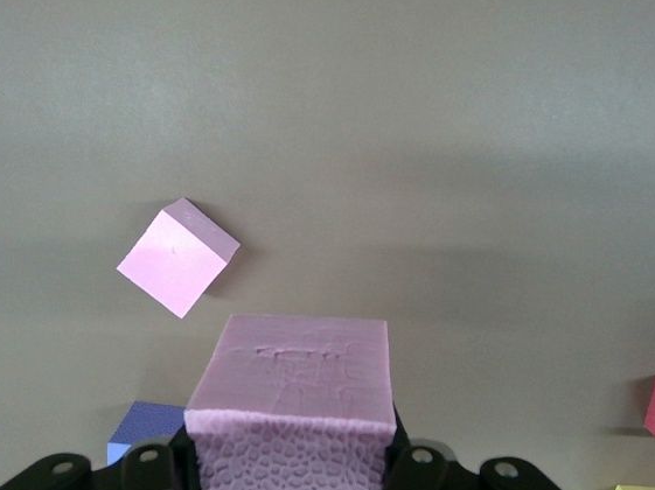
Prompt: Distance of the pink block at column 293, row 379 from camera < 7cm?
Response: no

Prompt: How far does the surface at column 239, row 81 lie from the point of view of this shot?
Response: 36.3cm

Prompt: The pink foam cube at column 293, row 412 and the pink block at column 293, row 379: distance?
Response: 1.4cm

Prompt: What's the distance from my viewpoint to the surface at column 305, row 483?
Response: 11.6cm

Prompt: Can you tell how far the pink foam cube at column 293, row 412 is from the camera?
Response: 11.5cm

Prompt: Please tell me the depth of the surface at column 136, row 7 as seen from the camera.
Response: 34.9cm

